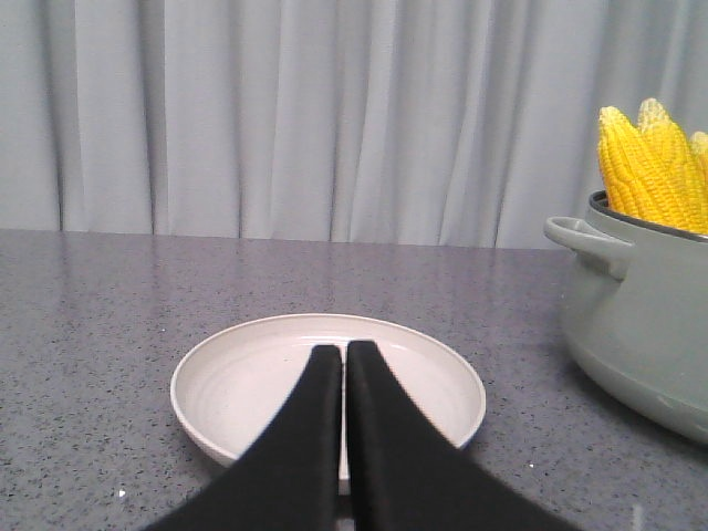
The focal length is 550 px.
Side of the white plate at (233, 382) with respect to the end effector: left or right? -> Left
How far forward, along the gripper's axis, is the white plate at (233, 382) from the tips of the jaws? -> 214 mm
